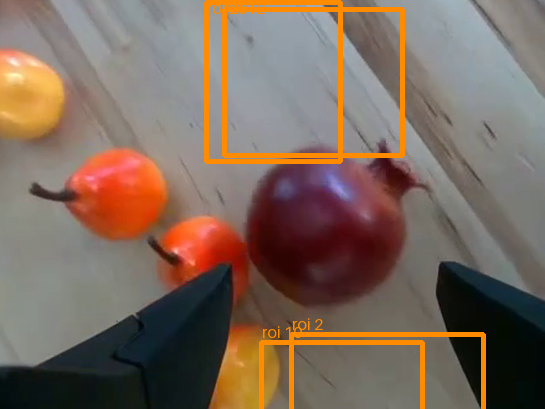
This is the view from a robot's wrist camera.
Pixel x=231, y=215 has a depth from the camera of 15.4 centimeters.
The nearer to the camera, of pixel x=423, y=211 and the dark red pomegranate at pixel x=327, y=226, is the dark red pomegranate at pixel x=327, y=226.
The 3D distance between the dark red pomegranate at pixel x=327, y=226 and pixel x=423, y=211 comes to 5.4 centimeters.
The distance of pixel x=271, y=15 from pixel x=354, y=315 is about 11.8 centimeters.
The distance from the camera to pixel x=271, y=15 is 15.6 centimeters.
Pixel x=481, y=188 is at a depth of 13.9 centimeters.
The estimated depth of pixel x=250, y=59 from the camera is 15.6 centimeters.
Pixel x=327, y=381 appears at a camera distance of 14.5 centimeters.
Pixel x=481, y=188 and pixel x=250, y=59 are 9.9 centimeters apart.
